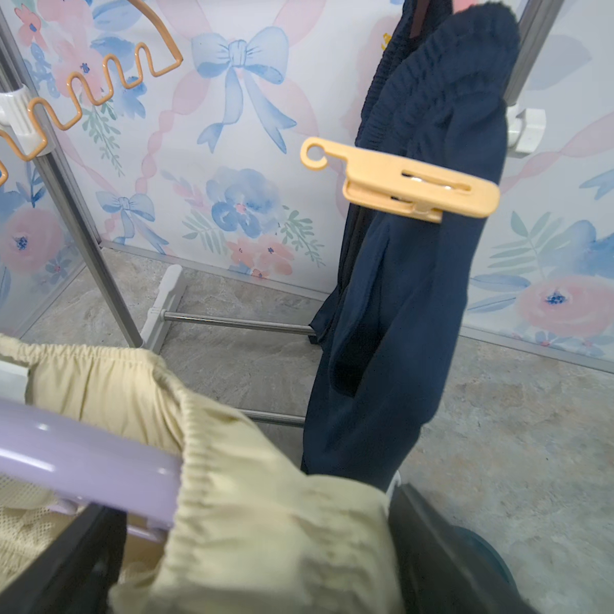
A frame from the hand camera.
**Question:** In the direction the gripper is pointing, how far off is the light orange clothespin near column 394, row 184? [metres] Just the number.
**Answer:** 0.09

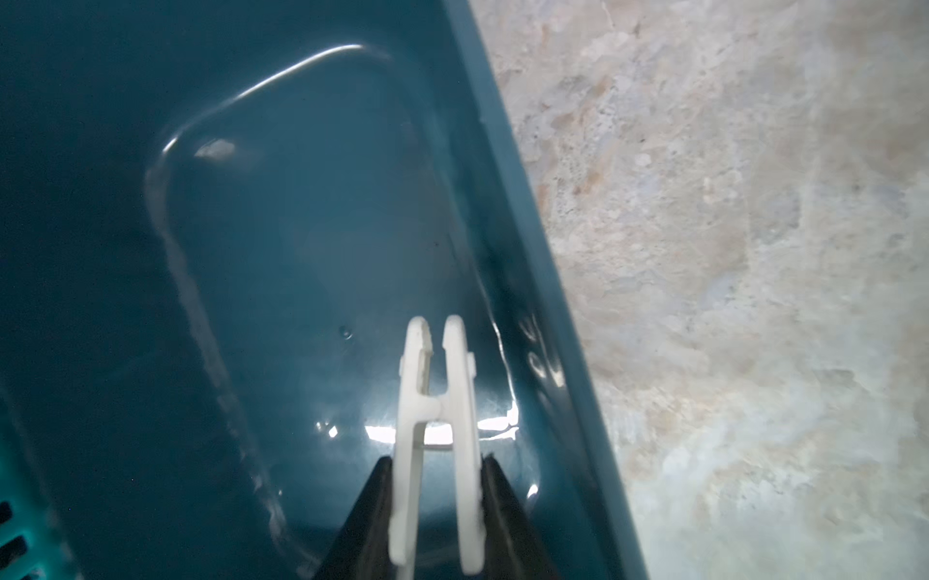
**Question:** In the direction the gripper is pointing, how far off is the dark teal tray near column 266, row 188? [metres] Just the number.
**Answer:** 0.08

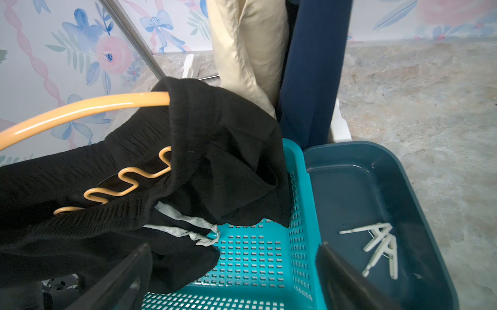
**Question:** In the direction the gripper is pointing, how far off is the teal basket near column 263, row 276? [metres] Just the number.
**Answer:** 0.13

